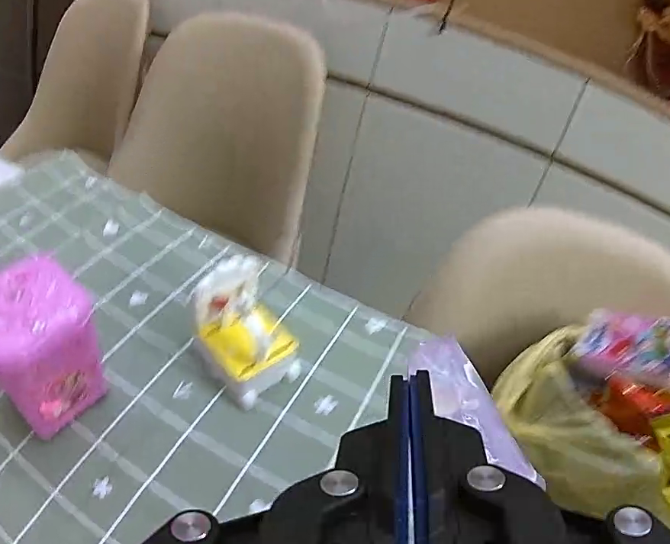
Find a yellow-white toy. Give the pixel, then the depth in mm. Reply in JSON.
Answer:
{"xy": [246, 332], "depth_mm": 337}

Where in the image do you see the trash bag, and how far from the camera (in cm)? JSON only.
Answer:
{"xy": [568, 432], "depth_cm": 31.2}

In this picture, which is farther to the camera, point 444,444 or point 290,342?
point 290,342

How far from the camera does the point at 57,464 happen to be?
260mm

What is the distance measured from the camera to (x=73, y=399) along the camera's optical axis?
276 mm

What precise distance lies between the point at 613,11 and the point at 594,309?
91.4 centimetres

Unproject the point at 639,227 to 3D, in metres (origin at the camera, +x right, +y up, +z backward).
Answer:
(0.666, 0.101, -0.873)

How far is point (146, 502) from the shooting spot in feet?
0.85

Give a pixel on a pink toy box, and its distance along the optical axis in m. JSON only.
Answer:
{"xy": [33, 347], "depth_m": 0.227}

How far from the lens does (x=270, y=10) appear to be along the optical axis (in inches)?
36.66

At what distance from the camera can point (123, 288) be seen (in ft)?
1.29

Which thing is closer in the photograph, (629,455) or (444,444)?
(444,444)

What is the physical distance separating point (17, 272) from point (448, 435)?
28.6 cm

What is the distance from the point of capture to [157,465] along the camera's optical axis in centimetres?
28.1

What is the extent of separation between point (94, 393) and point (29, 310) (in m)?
0.09

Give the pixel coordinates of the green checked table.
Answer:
(26,500)

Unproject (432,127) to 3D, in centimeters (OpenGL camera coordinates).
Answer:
(20.1, 30.9, -94.8)

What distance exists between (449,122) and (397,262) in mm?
389

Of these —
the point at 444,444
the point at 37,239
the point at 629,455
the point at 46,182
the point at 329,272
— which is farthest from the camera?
the point at 329,272

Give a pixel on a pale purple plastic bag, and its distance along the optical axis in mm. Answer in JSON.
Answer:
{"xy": [459, 393], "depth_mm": 145}

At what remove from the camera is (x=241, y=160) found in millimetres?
892

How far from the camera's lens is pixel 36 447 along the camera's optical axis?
0.866 ft
